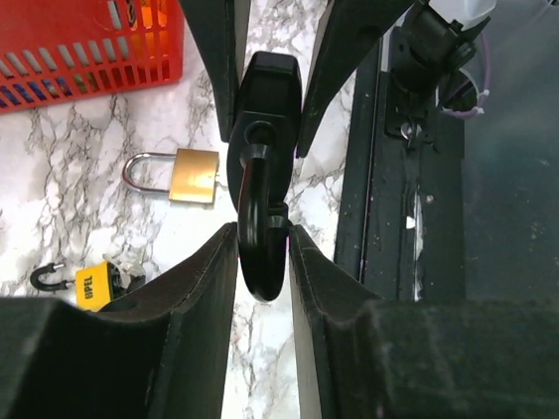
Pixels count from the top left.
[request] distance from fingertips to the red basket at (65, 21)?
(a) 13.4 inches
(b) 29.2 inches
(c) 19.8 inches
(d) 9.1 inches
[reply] a
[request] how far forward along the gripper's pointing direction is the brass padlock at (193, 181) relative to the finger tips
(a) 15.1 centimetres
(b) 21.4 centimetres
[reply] b
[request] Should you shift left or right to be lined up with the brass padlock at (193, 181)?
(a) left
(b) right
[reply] a
